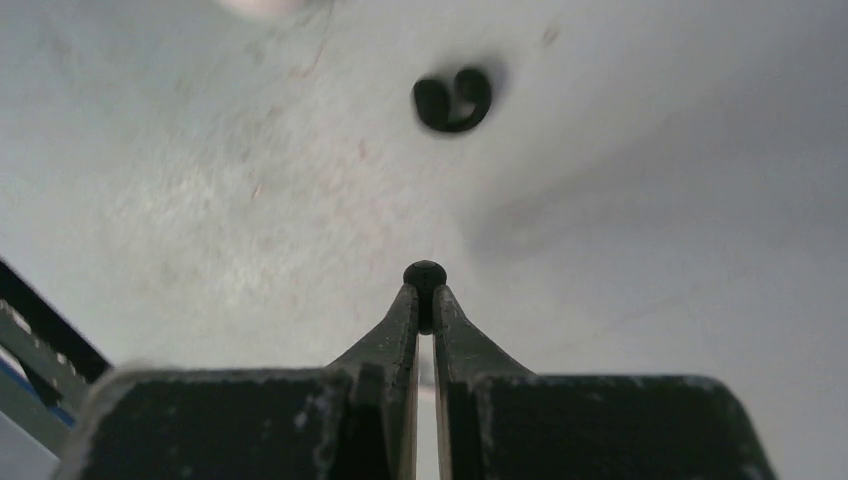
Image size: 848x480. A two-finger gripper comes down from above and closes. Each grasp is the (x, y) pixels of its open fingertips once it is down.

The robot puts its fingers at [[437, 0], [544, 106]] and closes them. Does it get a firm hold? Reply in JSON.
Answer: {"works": false, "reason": "slips"}

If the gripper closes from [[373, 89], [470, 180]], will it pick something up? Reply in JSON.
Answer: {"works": false, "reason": "slips"}

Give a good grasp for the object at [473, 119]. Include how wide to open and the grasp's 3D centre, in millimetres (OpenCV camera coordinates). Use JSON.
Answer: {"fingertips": [[394, 54], [503, 143]], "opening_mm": 48, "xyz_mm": [8, -48, 148]}

